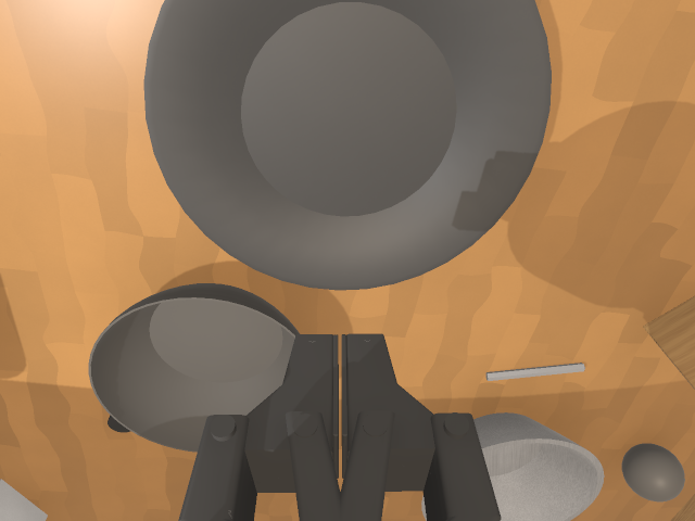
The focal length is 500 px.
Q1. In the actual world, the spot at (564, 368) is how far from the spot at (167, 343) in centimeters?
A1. approx. 25 cm

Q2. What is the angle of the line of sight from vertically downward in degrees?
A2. approx. 34 degrees

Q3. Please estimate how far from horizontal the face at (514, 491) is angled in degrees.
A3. approx. 57 degrees

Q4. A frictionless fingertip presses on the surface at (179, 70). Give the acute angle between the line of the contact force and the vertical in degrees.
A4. approx. 17 degrees

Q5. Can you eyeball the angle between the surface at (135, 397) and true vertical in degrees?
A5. approx. 26 degrees

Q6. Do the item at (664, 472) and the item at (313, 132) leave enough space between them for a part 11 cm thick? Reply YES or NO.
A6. YES

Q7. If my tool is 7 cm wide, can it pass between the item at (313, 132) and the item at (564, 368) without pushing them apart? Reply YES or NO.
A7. YES

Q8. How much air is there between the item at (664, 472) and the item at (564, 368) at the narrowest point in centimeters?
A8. approx. 10 cm

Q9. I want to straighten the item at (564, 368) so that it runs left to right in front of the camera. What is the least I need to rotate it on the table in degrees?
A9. approx. 5 degrees

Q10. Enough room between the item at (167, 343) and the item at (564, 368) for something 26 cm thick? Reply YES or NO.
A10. NO

